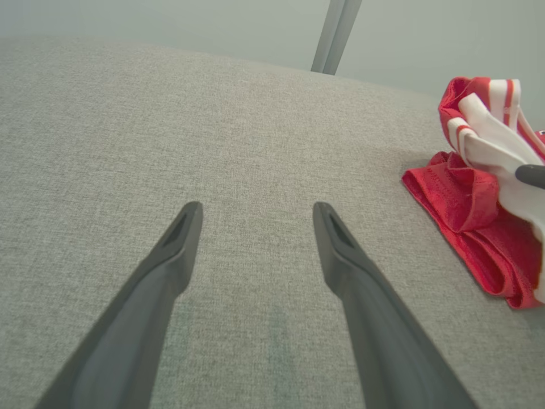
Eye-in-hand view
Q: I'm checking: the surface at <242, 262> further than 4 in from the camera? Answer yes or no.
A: Yes.
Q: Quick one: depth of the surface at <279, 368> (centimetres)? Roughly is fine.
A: 13 cm.
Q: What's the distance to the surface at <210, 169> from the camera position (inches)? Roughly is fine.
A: 8 in.
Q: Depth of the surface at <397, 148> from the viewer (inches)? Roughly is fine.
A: 10 in.
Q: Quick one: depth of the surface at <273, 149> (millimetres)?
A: 227 mm.
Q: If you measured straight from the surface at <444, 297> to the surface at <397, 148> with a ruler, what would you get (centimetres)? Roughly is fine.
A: 14 cm.
